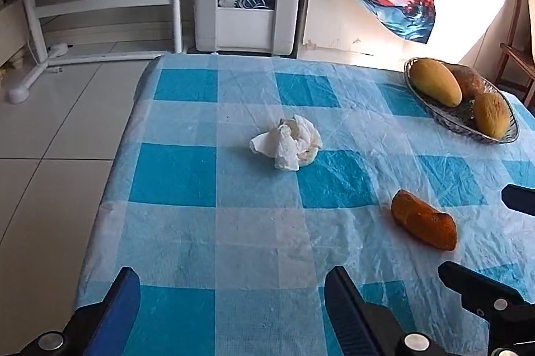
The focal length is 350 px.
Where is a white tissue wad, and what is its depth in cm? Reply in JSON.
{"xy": [295, 143], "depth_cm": 23.4}
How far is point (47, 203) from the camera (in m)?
0.760
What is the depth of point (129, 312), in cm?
10.0
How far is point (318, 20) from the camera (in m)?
1.093
